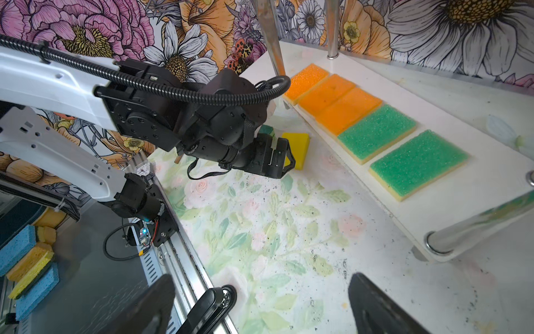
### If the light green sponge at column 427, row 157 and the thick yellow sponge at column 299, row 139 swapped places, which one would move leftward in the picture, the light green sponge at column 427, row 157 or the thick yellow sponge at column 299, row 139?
the light green sponge

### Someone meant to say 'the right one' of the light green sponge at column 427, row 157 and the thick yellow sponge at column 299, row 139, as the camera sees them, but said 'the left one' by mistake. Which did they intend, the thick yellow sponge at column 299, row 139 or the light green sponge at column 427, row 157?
the light green sponge

